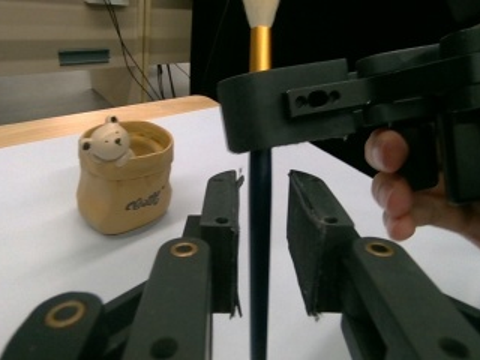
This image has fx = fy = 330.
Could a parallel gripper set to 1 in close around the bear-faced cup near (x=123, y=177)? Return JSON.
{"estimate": false}
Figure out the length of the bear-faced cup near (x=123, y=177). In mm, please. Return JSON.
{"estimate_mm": 102}
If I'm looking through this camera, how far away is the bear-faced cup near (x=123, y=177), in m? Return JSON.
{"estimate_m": 0.254}
